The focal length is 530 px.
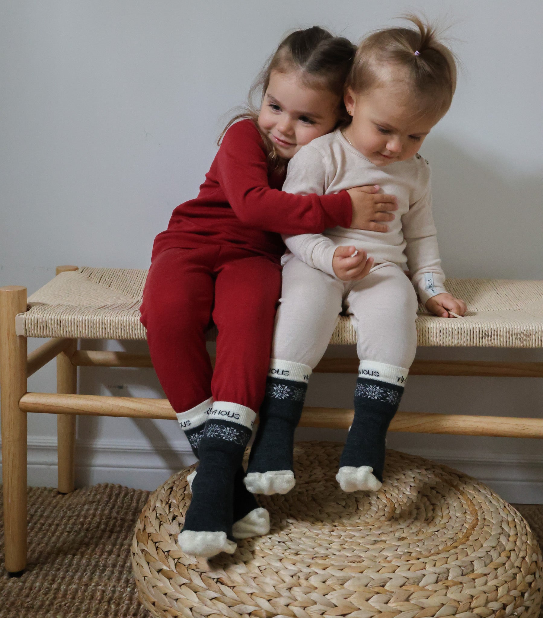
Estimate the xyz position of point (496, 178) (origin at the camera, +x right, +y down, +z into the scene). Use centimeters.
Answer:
(44, -26, 104)

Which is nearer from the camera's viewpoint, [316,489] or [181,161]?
[316,489]

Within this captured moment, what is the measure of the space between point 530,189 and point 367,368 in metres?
0.61

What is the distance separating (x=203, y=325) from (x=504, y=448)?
774 millimetres

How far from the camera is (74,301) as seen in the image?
810 millimetres

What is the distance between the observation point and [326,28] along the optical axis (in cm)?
96

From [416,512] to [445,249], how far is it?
1.72 feet

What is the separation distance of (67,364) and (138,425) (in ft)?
0.68

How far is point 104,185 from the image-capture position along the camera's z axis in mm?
1051

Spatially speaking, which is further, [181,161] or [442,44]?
[181,161]

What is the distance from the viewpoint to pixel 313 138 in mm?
830

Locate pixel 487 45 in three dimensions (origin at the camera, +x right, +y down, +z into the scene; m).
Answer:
(0.40, -0.49, 0.99)

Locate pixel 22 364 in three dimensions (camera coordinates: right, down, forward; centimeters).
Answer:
(-36, 8, 78)

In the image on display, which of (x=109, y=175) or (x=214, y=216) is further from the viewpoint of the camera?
(x=109, y=175)

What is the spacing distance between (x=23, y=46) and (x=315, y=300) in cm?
76

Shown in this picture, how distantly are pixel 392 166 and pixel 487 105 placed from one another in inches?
13.0

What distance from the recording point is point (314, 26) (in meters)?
0.82

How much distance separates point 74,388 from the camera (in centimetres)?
106

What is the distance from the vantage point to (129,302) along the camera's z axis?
844 mm

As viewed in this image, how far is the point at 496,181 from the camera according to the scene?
1.05 meters

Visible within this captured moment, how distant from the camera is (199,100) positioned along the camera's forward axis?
3.32ft
